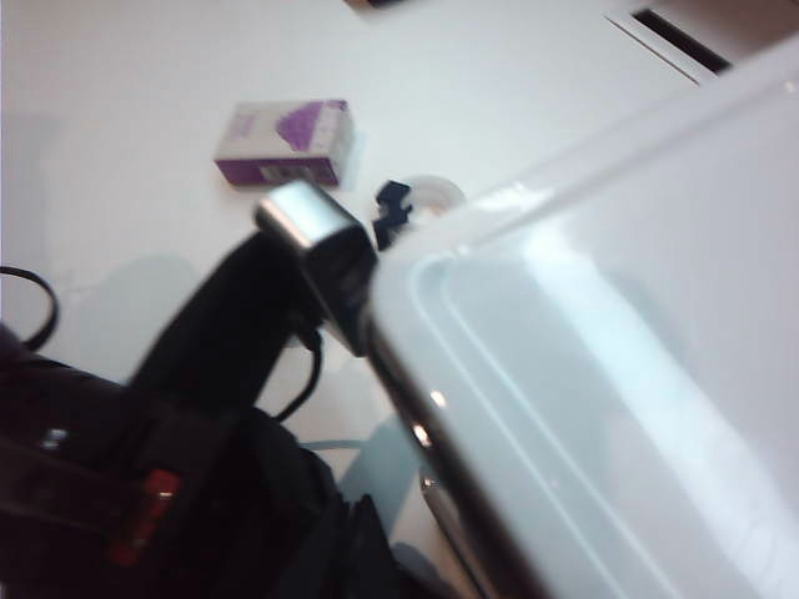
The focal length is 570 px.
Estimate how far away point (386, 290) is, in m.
0.109
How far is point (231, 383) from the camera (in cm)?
15.9
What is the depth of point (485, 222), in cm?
11.5
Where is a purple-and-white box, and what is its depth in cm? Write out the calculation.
Position in the image: (276, 142)
Opposite edges: (220, 142), (351, 142)
Apparent size = 351 - 220 = 131 px
Physical size ~ 8.1 cm
Distance from the camera = focal length * physical size / apparent size = 570 * 8.1 / 131 = 35.2 cm
